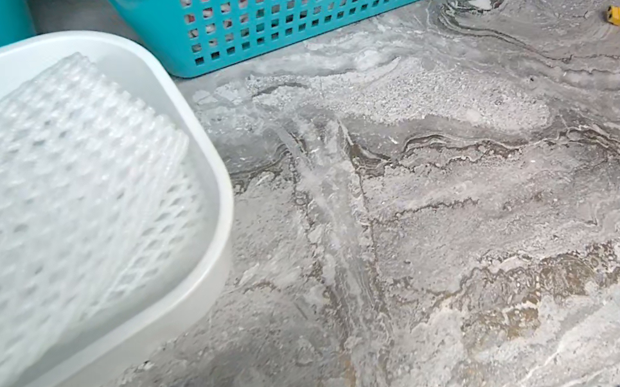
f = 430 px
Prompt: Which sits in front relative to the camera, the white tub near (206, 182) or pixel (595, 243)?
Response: white tub near (206, 182)

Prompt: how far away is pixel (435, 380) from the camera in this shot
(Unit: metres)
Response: 0.226

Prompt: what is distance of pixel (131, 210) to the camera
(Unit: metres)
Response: 0.221

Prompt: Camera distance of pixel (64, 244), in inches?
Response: 8.2

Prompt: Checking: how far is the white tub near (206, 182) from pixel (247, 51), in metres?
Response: 0.130

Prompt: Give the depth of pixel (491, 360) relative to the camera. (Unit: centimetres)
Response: 22.8

